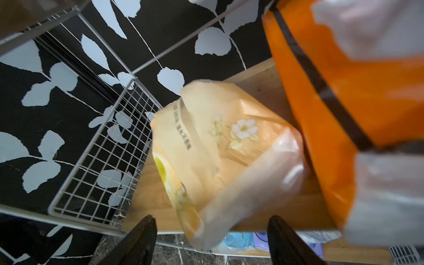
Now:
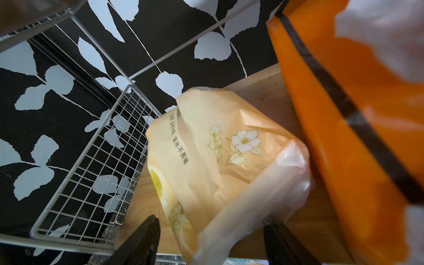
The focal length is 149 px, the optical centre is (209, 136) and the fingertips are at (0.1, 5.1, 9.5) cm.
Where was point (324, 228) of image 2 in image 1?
[312, 201]
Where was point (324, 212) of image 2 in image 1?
[310, 187]
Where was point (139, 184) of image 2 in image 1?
[142, 174]
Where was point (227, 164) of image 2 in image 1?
[227, 149]
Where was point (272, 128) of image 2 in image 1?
[269, 117]
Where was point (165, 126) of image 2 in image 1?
[169, 115]
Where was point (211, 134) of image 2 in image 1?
[213, 122]
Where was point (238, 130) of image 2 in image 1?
[238, 119]
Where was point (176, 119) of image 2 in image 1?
[180, 109]
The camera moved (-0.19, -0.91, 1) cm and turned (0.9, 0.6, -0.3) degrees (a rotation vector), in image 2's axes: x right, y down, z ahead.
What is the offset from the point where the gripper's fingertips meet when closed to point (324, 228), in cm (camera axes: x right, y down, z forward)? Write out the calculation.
Same point in image 1: (312, 201)
Lens distortion: small
With the camera's turn undone = (312, 201) rotated by (-0.9, -0.6, 0.3) degrees = (310, 204)
Shift in y = 204 - 228 = -24 px
Pixels from centre = 204 - 136 = 68 px
Depth = (focal length * move down - pixels from centre * move ahead) / shift = (149 * (-0.91) - 68 * 1) / (-24) = (-135.59 - 68) / (-24) = -203.59 / (-24) = 8.5 cm
Right of the camera ~ 6.6 cm
Down from the camera ~ 5.0 cm
From the fingertips = (right, down, depth) - fingertips = (6.6, 5.0, 8.5) - (0.1, 5.1, 9.5) = (6.5, -0.1, -1.0) cm
Between the fingers? no
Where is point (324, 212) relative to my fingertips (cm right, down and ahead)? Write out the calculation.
Same point in image 1: (310, 187)
Lens distortion: small
With the camera's turn undone = (310, 187) rotated by (-0.9, -0.6, 0.3) degrees = (308, 190)
Shift in y = 190 - 212 = -22 px
Pixels from centre = 190 - 136 = 54 px
Depth = (focal length * move down - pixels from centre * move ahead) / shift = (149 * (-0.91) - 54 * 1) / (-22) = (-135.59 - 54) / (-22) = -189.59 / (-22) = 8.6 cm
Right of the camera ~ 6.7 cm
Down from the camera ~ 4.1 cm
From the fingertips = (right, down, depth) - fingertips = (6.7, 4.1, 8.6) - (0.1, 5.1, 9.5) = (6.6, -1.0, -0.9) cm
Between the fingers? no
